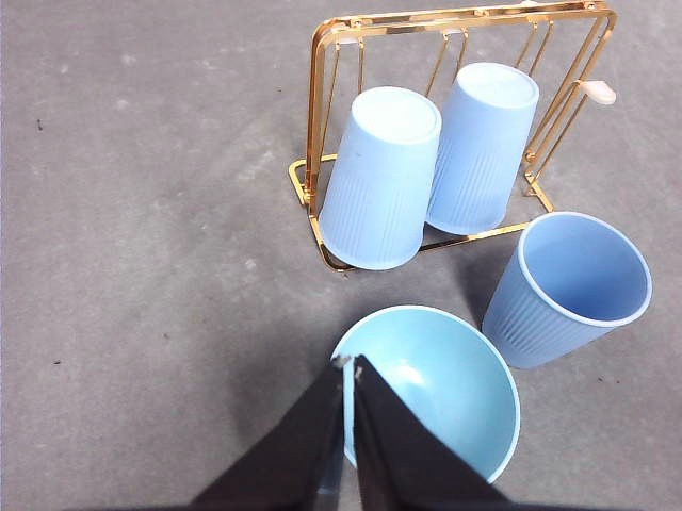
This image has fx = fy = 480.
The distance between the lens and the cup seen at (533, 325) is 31 cm.
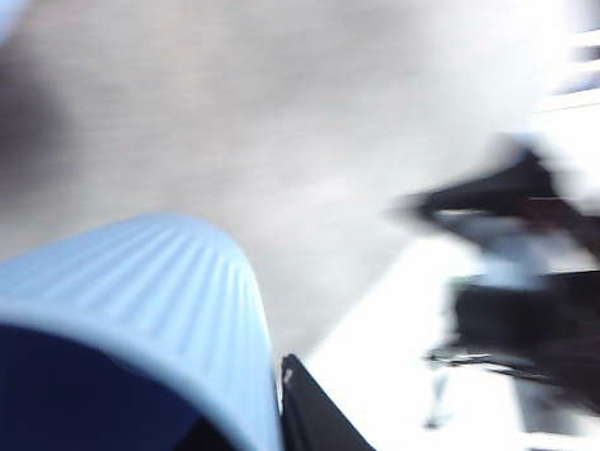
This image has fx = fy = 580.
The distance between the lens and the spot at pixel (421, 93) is 48 cm.
